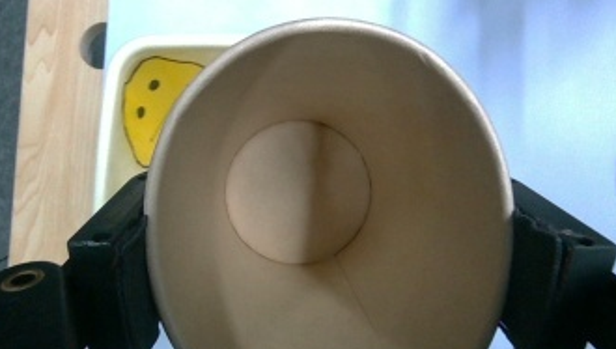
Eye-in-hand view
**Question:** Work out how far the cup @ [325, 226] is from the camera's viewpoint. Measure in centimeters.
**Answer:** ~15 centimeters

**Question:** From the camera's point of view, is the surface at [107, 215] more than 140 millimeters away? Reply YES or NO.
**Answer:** NO

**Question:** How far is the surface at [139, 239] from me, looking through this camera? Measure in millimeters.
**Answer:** ~70 millimeters

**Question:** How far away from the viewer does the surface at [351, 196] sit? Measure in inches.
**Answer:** ~6 inches

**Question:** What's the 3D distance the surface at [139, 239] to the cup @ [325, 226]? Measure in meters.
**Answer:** ~0.09 meters

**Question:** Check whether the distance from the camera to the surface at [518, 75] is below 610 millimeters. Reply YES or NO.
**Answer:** YES

